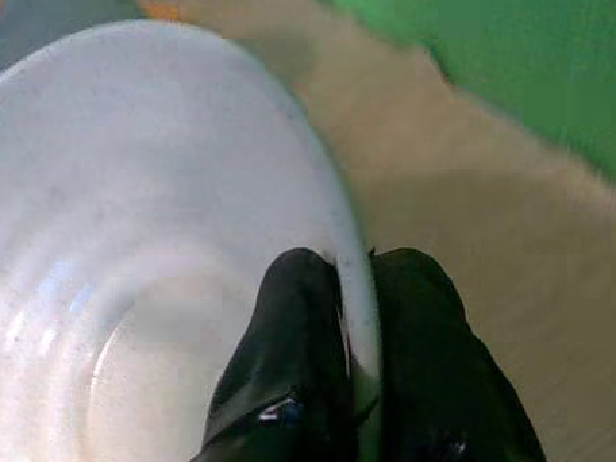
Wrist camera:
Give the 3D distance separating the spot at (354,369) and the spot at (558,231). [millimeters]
137 mm.

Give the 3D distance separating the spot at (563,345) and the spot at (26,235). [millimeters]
158 mm.

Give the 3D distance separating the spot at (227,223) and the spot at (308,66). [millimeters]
177 mm.

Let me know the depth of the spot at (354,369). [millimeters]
69 mm.

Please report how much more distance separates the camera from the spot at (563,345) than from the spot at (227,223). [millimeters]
27 mm.

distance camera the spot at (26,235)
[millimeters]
156 mm.

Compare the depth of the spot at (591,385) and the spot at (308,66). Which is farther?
The spot at (308,66).

